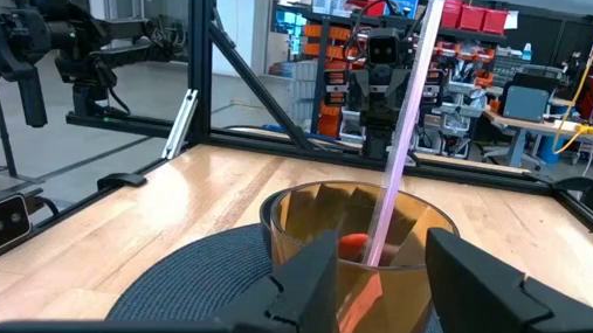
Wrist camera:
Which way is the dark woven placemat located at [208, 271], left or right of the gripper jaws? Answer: left
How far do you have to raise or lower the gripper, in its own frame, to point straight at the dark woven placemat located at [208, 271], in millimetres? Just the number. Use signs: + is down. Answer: 164
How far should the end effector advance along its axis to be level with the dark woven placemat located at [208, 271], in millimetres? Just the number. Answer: 225
